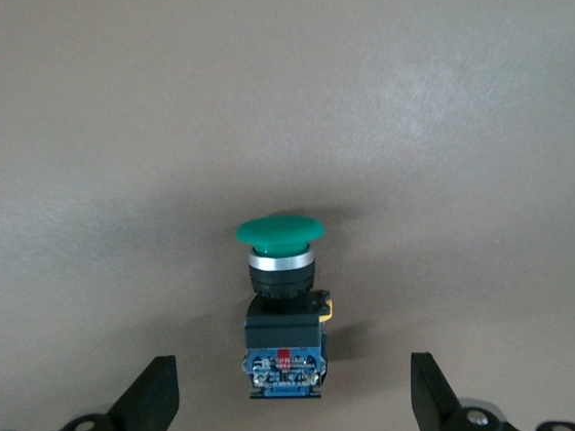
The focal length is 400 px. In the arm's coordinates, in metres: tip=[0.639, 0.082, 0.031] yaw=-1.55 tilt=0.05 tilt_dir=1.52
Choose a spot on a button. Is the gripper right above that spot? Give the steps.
Button: at (282, 287)
Spot straight below the gripper: (297, 348)
Gap right in the image ≈ -0.006 m
Gap up in the image ≈ 0.027 m
Image right, in the arm's axes = (cos(yaw), sin(yaw)) = (cos(-1.55), sin(-1.55)) = (0.021, -1.000)
Image up, in the arm's axes = (-sin(yaw), cos(yaw)) = (1.000, 0.021)
Move = gap right × image right + gap up × image up = -0.006 × (0.021, -1.000) + 0.027 × (1.000, 0.021) = (0.027, 0.007) m
Goal = tip + move = (0.639, 0.082) + (0.027, 0.007) = (0.666, 0.089) m
Distance to move = √(0.027² + 0.007²) = 0.028 m
Lined up (within 0.02 m)? 0.028 ≥ 0.02, so no
